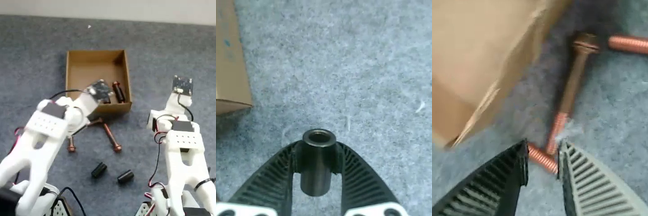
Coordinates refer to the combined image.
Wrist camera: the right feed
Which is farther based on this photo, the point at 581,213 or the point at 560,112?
the point at 560,112

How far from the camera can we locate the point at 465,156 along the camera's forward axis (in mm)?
198

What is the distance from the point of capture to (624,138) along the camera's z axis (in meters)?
0.170

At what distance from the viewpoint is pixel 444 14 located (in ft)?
0.609

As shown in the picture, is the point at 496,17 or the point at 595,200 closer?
the point at 595,200

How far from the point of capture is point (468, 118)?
176mm

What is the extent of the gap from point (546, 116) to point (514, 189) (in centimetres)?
7.4

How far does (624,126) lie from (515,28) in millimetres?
90

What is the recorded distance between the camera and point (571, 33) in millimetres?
170

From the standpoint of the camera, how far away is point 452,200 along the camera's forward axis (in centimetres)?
9.2

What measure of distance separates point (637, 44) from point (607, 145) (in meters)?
0.062

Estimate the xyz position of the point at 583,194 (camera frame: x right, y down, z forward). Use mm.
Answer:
(14, 29, 94)

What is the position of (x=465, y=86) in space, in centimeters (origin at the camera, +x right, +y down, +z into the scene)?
(-4.9, -1.4, 18.7)

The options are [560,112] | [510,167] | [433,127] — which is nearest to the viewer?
[510,167]

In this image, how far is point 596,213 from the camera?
8.6 centimetres

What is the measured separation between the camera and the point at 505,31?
0.580 ft
